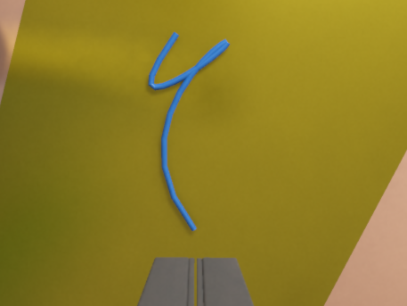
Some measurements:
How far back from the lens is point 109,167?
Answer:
15.8 inches
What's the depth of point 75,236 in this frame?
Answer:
16.5 inches
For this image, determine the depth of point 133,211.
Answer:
16.2 inches
